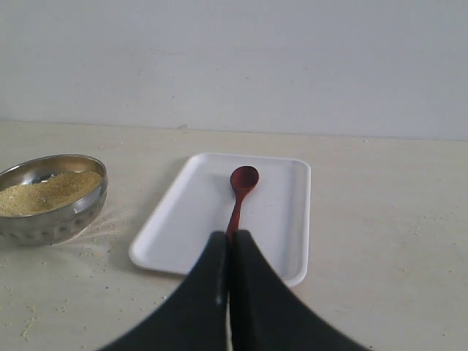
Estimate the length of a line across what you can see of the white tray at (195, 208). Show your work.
True size ≈ 19.7 cm
Edge pixels: (156, 207), (309, 224)
Apparent size = √((309 - 156)² + (224 - 207)²) = 154 px
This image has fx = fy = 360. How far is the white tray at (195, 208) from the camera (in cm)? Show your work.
Depth = focal length × true size / apparent size = 360 × 19.7 / 154 = 46.1 cm
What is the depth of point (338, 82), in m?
0.62
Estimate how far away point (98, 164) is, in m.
0.47
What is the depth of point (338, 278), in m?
0.38
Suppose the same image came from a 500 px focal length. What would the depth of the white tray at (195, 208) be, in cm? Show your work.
Depth = focal length × true size / apparent size = 500 × 19.7 / 154 = 64.0 cm
